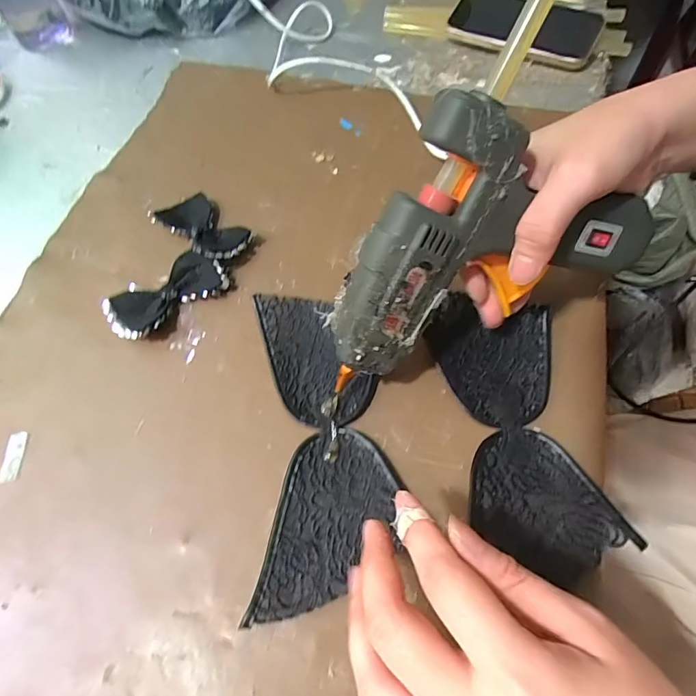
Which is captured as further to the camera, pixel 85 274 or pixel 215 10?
pixel 215 10

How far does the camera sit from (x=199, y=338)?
13.67 inches

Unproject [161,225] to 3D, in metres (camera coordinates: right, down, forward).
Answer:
(-0.162, -0.107, 0.387)

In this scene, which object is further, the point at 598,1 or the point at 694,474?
the point at 598,1

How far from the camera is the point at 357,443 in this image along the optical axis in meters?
0.295

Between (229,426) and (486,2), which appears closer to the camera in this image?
(229,426)

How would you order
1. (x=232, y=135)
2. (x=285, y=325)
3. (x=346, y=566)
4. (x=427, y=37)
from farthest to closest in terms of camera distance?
(x=427, y=37)
(x=232, y=135)
(x=285, y=325)
(x=346, y=566)

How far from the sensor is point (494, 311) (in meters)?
0.283

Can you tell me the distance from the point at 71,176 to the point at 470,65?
433mm

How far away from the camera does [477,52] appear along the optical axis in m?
0.500

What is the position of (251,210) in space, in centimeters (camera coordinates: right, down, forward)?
(-8.8, -12.6, 40.9)

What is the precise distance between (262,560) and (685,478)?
0.355 m

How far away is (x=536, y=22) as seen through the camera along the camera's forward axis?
0.757ft

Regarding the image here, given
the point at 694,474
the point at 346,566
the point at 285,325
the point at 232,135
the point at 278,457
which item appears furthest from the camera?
the point at 232,135

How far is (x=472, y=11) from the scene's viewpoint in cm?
50.3

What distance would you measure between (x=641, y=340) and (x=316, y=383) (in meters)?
0.871

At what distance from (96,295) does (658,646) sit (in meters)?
0.509

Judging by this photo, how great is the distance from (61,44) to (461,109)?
623 millimetres

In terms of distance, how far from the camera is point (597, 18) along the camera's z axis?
48.8 cm

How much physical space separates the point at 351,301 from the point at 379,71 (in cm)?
38.0

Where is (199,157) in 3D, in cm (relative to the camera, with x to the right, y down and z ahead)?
(-14.9, -19.1, 44.7)

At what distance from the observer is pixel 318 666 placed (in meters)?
0.242

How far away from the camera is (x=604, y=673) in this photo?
0.482ft
